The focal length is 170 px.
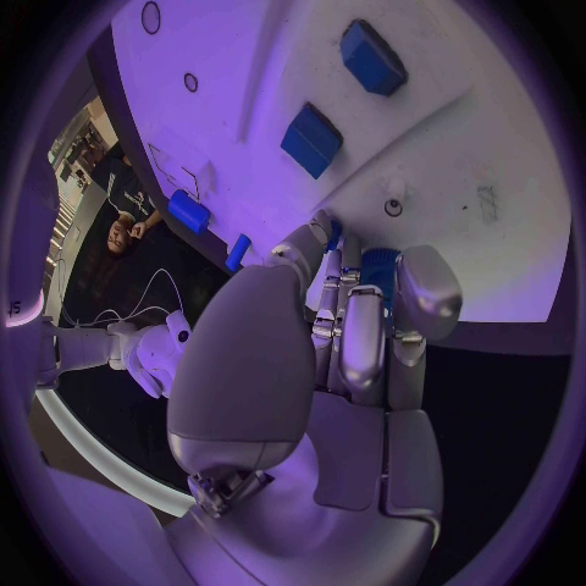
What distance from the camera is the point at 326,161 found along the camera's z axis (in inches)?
2.50

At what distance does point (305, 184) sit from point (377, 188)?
4.6 centimetres

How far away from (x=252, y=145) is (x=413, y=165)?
0.341 feet

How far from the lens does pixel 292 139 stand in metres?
0.060

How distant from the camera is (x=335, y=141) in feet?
0.209

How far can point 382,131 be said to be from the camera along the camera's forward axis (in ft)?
0.174

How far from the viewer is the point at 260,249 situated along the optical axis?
22.6cm

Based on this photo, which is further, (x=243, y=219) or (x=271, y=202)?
(x=243, y=219)

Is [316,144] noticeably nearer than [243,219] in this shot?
Yes

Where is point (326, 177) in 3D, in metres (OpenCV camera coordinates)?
(0.018, -0.055, 0.089)

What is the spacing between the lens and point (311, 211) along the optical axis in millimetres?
124

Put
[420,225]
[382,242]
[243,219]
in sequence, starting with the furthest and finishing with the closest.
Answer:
1. [243,219]
2. [382,242]
3. [420,225]

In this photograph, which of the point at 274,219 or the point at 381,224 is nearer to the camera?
the point at 381,224

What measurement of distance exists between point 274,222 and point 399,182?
12.1 centimetres

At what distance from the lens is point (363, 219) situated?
0.111 m

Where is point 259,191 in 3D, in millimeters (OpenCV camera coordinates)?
(-32, -74, 136)

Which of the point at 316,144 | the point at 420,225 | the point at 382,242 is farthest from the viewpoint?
the point at 382,242

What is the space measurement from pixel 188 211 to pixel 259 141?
177 mm

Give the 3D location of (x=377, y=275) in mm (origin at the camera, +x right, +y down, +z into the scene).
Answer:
(70, -13, 131)

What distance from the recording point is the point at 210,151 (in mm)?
118

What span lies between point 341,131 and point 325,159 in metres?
0.017

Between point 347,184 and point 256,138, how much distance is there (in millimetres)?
61

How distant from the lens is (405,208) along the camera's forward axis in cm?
8.5
